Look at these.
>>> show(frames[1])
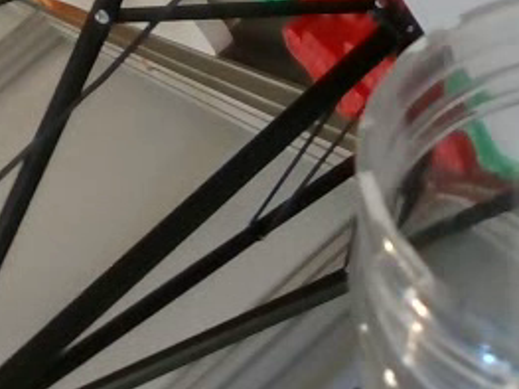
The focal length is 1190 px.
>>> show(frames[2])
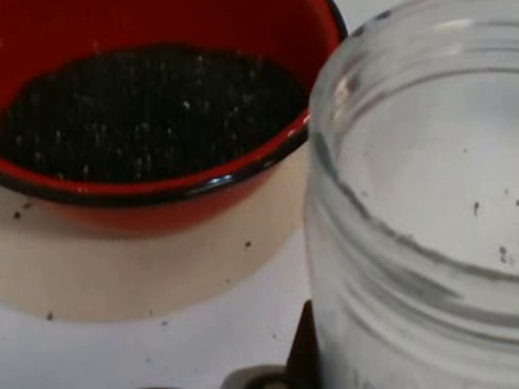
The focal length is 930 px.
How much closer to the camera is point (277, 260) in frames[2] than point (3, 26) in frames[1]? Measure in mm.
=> 2778 mm.
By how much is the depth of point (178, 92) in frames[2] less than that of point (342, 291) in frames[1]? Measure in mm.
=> 363 mm.
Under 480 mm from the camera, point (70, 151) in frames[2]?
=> Yep.
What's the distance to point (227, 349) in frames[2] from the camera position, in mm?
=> 330 mm.
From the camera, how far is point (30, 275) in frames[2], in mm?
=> 356 mm.
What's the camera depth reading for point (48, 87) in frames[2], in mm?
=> 394 mm.
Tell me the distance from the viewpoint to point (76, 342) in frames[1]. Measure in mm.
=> 908 mm.
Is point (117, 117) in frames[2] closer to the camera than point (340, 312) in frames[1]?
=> Yep.
